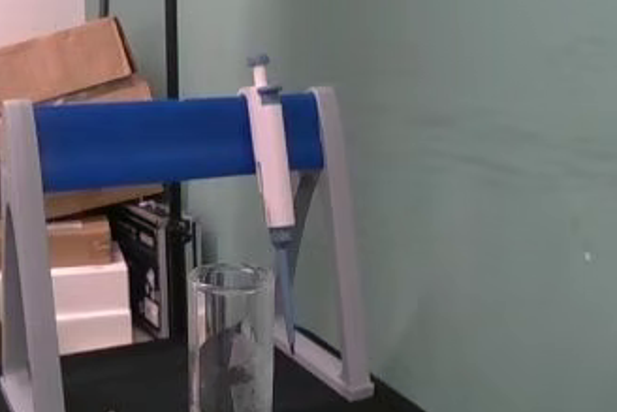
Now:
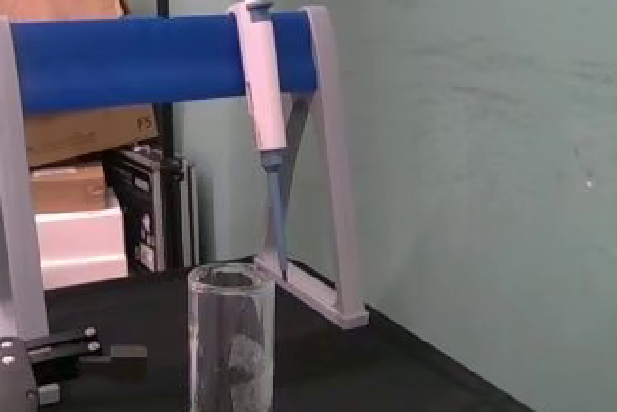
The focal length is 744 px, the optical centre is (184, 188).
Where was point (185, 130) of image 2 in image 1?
[190, 188]
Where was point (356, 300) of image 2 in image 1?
[361, 370]
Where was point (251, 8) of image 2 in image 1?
[261, 92]
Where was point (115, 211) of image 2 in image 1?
[120, 266]
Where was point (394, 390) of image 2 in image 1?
out of view
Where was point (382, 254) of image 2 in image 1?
[386, 317]
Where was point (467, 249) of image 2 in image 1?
[469, 315]
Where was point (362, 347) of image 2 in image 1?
out of view
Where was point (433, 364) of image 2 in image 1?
out of view
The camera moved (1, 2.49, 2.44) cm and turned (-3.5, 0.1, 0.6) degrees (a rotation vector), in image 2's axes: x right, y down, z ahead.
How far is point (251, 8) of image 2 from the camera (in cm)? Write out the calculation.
Same point in image 1: (261, 92)
Lens distortion: small
With the camera's turn undone = (261, 92) rotated by (3.5, -0.1, -0.6) degrees = (259, 45)
Parallax in y = 45 − 8 = 37 px
Pixels from centre = 45 − 188 = -143 px
Depth = (focal length × move down − pixels from centre × move ahead) / parallax = (744 × 2.49 − (-143) × 2.44) / 37 = (1852.56 − (-348.92)) / 37 = 2201.48 / 37 = 59.5 cm
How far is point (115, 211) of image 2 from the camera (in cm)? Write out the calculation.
Same point in image 1: (120, 266)
Lens distortion: small
With the camera's turn undone = (120, 266) rotated by (3.5, -0.1, -0.6) degrees = (120, 221)
Parallax in y = 221 − 211 = 10 px
Pixels from centre = 221 − 188 = 33 px
Depth = (focal length × move down − pixels from centre × move ahead) / parallax = (744 × 2.49 − 33 × 2.44) / 10 = (1852.56 − 80.52) / 10 = 1772.04 / 10 = 177.2 cm
